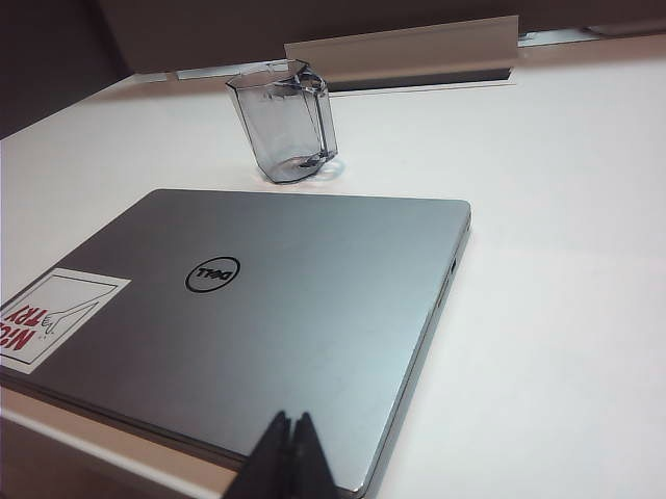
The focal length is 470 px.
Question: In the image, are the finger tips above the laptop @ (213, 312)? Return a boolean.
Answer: False

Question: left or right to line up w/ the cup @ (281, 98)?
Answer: left

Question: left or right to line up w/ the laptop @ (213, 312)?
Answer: left

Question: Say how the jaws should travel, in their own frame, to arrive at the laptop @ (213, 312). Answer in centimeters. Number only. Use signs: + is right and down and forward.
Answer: [-7.4, 11.0, 17.1]

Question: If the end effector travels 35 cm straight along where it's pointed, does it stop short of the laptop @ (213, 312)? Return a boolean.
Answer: False

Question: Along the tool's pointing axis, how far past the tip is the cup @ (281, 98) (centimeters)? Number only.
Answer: 37.5

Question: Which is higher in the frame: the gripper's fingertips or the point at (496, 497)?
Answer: The gripper's fingertips

